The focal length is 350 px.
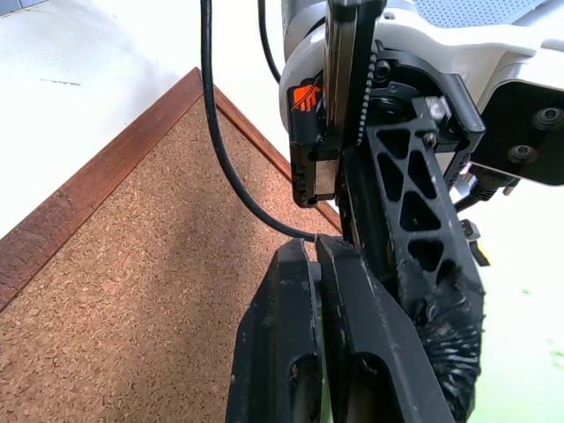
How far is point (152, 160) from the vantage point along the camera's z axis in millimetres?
203

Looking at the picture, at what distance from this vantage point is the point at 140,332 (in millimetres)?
158

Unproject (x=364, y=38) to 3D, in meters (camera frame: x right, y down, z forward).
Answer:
(0.020, -0.041, 0.081)

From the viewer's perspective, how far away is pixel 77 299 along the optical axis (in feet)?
0.476

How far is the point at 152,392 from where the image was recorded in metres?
0.151

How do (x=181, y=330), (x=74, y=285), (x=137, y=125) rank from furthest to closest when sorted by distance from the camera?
(x=137, y=125)
(x=181, y=330)
(x=74, y=285)

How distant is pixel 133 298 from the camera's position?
16.2 cm

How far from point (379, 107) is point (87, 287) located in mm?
138

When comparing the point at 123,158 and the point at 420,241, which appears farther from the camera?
the point at 123,158

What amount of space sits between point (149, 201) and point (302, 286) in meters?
0.142

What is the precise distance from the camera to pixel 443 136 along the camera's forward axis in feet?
0.329

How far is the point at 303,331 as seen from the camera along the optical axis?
6.2 cm

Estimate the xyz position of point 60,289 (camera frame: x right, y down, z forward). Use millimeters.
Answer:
(-89, 32, 142)

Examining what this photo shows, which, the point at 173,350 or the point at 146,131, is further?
the point at 146,131

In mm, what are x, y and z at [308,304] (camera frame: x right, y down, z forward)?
(6, 18, 68)

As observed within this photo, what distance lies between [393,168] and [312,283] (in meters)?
0.043

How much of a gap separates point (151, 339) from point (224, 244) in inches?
2.90

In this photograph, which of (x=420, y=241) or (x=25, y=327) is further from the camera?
(x=25, y=327)

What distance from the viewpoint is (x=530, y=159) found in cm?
11.8

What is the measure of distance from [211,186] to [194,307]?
0.082 m

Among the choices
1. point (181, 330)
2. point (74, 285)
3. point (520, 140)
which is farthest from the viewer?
point (181, 330)

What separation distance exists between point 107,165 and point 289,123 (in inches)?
4.50

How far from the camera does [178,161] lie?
0.714ft
